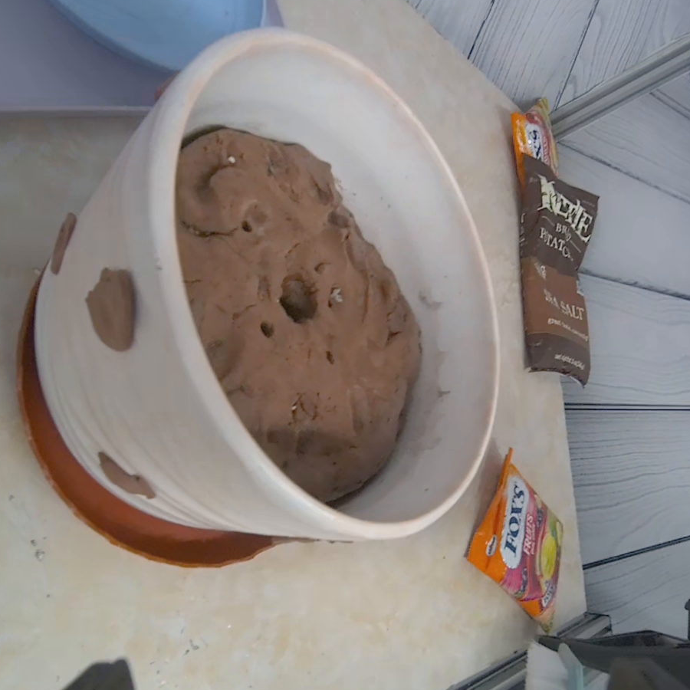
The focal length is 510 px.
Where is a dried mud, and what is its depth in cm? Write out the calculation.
Position in the image: (112, 306)
Opposite edges: (111, 268), (111, 349)
Apparent span = 349 - 268 = 81 px
Actual span ≈ 2.6 cm
Distance = focal length × actual span / apparent span = 510 × 2.6 / 81 = 16.4 cm
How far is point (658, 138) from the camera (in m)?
0.83
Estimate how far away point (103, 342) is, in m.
0.18
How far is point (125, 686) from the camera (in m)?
0.08
